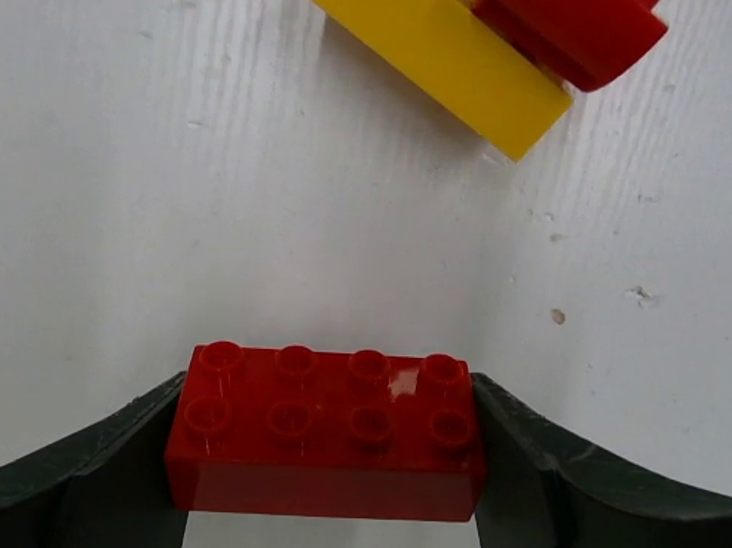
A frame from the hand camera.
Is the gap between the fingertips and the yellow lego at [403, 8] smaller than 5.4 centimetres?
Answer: No
